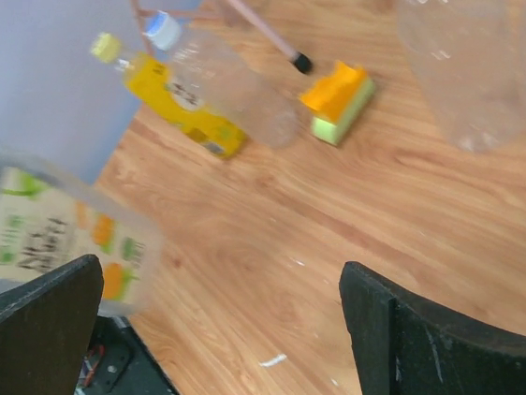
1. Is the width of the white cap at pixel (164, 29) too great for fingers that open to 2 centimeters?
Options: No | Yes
Yes
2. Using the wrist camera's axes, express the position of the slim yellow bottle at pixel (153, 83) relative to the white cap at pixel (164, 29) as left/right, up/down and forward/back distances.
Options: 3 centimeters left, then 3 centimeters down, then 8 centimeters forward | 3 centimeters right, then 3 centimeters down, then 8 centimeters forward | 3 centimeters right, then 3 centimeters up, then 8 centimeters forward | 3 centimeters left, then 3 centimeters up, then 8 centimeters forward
3 centimeters left, then 3 centimeters down, then 8 centimeters forward
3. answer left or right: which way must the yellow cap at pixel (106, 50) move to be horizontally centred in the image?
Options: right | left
right
